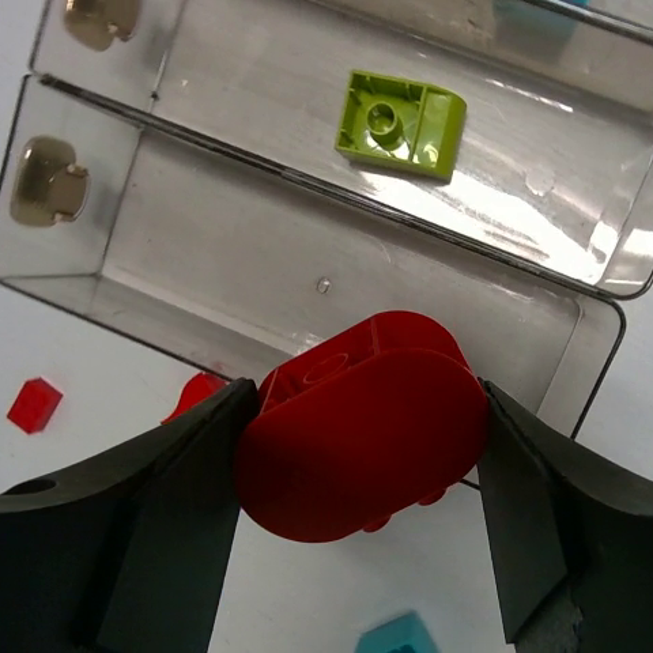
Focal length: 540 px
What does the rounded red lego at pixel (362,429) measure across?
6.1 cm
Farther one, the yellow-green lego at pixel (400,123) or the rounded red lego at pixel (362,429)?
the yellow-green lego
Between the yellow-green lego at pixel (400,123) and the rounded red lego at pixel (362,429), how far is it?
14.2 cm
